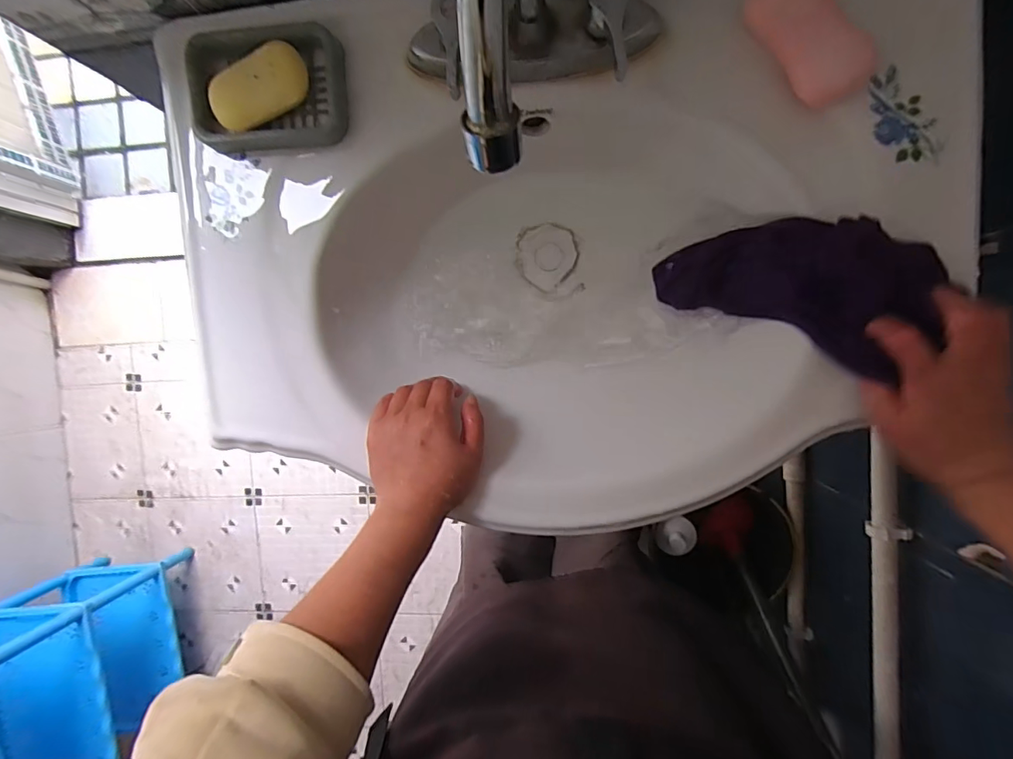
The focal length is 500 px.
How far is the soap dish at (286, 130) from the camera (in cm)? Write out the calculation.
Endpoints: (189, 88), (347, 88)
Actual size ≈ 11.9 cm
Size in pixels = 347 - 189 = 158 px
Depth = focal length × actual size / size in pixels = 500 × 11.9 / 158 = 37.7 cm
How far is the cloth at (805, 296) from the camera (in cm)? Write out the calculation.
Endpoints: (682, 248), (944, 346)
Actual size ≈ 20.7 cm
Size in pixels = √((944 - 682)² + (346 - 248)²) = 280 px
Depth = focal length × actual size / size in pixels = 500 × 20.7 / 280 = 37.0 cm
